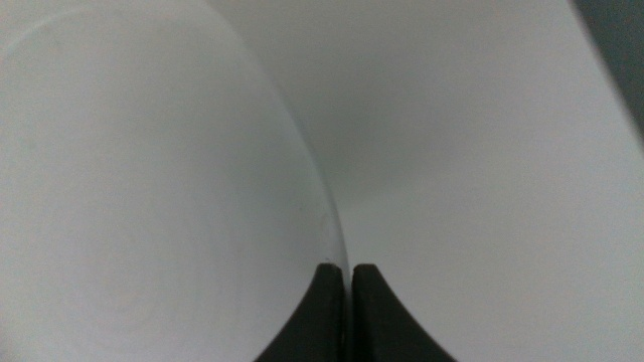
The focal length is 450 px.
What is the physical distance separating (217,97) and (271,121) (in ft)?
0.276

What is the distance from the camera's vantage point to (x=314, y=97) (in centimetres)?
22.2

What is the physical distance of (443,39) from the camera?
20.9 cm

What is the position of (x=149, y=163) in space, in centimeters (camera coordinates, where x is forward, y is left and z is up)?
(14.3, 5.2, 0.6)

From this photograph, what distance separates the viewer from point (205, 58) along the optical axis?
137mm

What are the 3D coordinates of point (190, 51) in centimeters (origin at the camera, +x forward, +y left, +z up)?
(13.7, 3.7, 4.0)

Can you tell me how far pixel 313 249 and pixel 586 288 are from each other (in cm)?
13.2

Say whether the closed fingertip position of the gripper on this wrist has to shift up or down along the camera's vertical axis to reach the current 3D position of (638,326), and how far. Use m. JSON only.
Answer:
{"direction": "down", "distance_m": 0.029}

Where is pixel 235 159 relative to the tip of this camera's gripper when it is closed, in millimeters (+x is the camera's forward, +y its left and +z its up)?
(19, 31, 39)

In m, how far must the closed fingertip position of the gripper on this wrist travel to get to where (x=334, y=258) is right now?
0.087

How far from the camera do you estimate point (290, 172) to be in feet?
0.456

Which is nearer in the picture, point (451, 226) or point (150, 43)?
point (150, 43)

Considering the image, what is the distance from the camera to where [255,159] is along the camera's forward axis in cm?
13.8

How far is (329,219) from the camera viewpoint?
217 mm

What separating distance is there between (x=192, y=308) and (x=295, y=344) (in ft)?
0.251

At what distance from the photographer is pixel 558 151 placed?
0.199m

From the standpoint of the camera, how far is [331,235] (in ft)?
0.701

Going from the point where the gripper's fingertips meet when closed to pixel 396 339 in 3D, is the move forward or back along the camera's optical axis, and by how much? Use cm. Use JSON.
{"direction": "back", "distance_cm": 3.8}

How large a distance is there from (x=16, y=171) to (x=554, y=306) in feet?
0.717

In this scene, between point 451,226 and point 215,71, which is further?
point 451,226

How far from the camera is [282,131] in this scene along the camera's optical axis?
22.1cm

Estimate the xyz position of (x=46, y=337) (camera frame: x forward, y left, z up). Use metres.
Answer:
(0.160, 0.094, -0.054)

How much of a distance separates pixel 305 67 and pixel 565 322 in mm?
165

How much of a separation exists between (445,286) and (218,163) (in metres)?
0.127

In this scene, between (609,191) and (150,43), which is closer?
(150,43)
